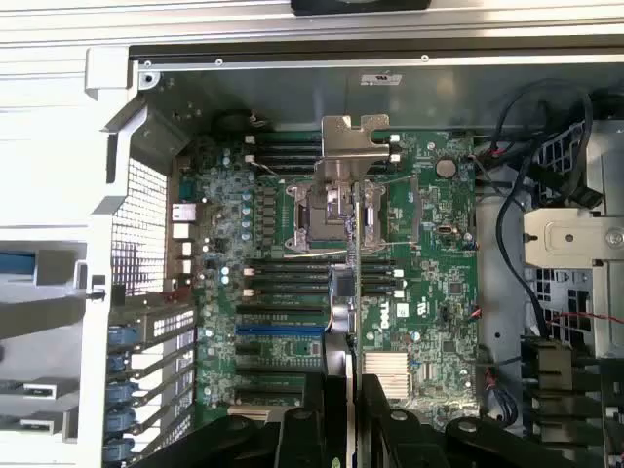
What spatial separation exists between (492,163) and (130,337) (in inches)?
14.47

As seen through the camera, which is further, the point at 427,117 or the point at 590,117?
the point at 427,117

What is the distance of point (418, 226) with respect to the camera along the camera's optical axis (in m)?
0.385

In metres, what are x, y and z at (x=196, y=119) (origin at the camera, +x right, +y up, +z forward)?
(-0.109, 0.113, 0.362)

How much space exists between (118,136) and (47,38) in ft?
1.015

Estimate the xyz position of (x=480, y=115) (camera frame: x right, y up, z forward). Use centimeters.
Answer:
(15.6, 11.4, 35.3)

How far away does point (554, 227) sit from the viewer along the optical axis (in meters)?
0.296

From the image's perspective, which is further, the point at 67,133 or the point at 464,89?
the point at 67,133

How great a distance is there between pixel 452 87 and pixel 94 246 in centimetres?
28.5

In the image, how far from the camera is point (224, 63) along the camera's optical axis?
255 mm

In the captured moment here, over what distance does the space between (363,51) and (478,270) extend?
0.246 meters

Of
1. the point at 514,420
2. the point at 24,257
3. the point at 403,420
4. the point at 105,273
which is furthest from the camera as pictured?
the point at 24,257

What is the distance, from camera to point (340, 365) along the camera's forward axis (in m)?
0.127

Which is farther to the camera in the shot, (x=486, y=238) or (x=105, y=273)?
(x=486, y=238)

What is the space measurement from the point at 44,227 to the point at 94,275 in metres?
0.257

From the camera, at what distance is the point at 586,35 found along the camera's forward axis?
0.251 m

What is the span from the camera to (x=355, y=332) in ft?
0.443

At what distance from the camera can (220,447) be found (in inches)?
3.33

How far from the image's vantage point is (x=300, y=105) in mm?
348

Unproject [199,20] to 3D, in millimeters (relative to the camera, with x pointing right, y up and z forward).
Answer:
(-131, 256, 447)

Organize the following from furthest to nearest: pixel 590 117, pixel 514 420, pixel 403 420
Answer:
pixel 514 420, pixel 590 117, pixel 403 420

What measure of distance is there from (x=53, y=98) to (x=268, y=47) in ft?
1.148

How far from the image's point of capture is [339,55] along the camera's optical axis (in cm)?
25.0
